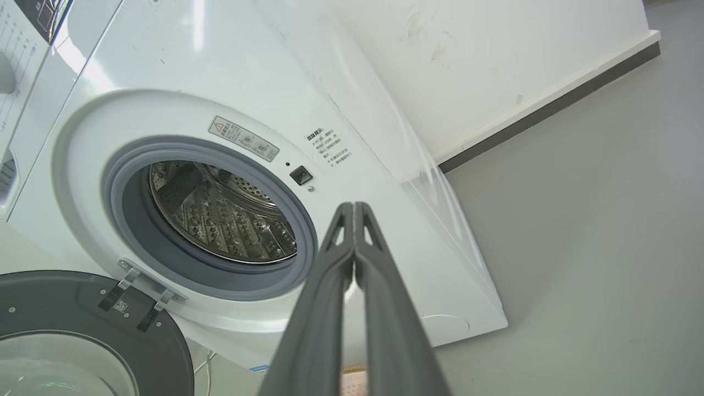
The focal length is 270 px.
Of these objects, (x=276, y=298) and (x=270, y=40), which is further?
(x=276, y=298)

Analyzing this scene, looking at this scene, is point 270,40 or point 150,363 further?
point 150,363

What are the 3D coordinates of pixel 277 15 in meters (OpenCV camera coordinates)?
(-0.071, -0.175, 0.262)

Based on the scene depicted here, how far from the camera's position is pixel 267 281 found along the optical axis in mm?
528

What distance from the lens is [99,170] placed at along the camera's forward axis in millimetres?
380

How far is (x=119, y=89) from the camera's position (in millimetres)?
288

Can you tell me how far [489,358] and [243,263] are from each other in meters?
0.53

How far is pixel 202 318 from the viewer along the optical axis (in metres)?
0.57

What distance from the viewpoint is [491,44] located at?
74.6cm

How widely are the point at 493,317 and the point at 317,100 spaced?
476mm

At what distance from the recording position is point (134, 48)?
0.860ft

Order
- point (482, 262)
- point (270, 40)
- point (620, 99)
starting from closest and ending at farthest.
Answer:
point (270, 40), point (482, 262), point (620, 99)

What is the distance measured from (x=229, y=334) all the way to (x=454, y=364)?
18.61 inches

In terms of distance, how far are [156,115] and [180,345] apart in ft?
1.47

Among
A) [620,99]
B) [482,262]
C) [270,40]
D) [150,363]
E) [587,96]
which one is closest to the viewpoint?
[270,40]

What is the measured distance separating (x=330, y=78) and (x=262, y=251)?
595 millimetres

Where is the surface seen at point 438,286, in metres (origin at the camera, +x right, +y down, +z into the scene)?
(0.142, 0.148, 0.436)

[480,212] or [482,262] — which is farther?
[480,212]

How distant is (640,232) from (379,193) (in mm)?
524

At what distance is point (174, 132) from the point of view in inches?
13.08

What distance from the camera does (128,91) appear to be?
29.1 cm

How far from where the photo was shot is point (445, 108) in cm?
86.6

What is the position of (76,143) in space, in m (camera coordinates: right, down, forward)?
(-0.371, -0.068, 0.353)
